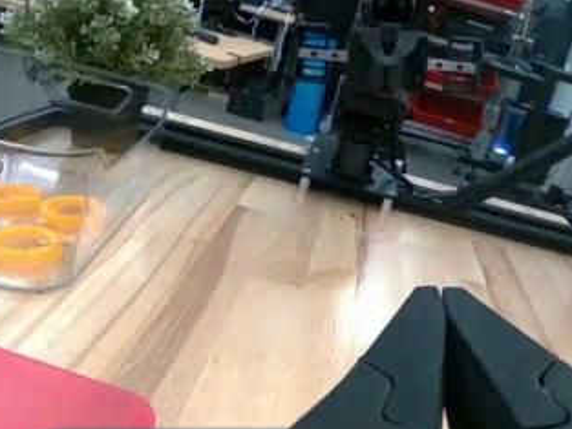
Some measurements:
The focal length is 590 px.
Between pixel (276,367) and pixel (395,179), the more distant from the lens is pixel (395,179).
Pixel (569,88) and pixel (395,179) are 147.3 in apart.
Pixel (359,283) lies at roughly 21.3 in from the camera.
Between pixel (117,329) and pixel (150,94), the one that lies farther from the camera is pixel (150,94).
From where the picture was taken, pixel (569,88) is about 154.2 in away.
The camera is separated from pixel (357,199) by 29.8 in.
